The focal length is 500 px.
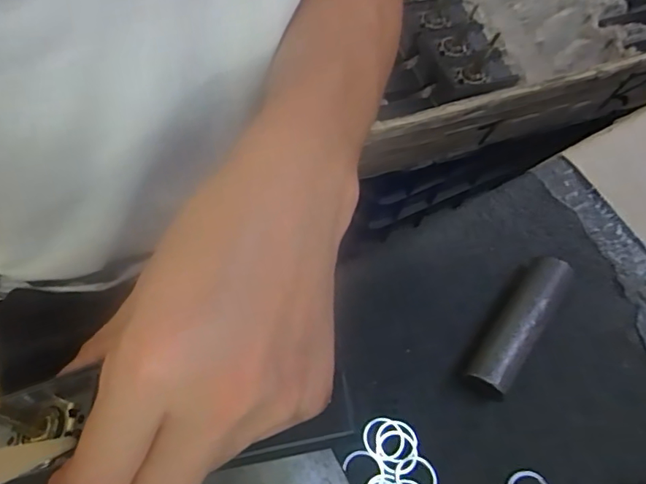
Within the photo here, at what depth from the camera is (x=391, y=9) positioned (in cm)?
31.6

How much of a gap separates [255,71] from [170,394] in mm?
219

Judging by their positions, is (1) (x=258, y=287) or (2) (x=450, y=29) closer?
(1) (x=258, y=287)

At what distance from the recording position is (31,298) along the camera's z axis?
15.78 inches

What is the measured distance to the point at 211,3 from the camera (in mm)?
258

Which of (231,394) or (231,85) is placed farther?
(231,85)

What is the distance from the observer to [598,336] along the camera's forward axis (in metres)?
0.343

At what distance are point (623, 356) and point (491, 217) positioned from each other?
0.116m

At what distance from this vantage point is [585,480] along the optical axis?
302mm

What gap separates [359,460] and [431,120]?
396 millimetres

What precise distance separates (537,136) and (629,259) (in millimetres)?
436

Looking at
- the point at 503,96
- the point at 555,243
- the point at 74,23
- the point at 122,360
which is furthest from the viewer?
the point at 503,96

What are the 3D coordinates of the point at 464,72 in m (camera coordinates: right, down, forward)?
(0.148, -0.183, 0.596)

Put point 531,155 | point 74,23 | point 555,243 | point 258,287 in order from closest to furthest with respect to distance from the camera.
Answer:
point 258,287 → point 74,23 → point 555,243 → point 531,155

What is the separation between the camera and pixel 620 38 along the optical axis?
66.9cm

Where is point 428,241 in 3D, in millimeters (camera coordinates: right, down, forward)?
(66, 1, 350)

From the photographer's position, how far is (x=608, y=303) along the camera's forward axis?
355 mm

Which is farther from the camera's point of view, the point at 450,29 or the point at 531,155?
the point at 531,155

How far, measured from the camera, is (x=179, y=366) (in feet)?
0.489

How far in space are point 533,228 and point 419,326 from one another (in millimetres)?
113

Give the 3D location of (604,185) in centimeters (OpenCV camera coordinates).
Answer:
(19.1, -3.7, 38.9)

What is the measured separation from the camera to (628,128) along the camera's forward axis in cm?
40.8

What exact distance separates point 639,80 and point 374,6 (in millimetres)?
488
